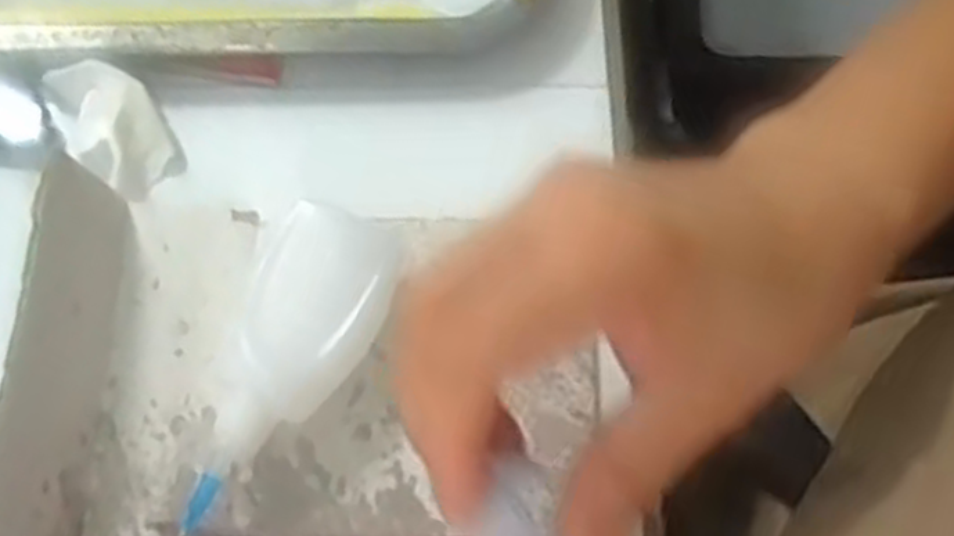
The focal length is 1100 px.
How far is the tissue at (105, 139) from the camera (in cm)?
38.1
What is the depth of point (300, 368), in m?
0.316
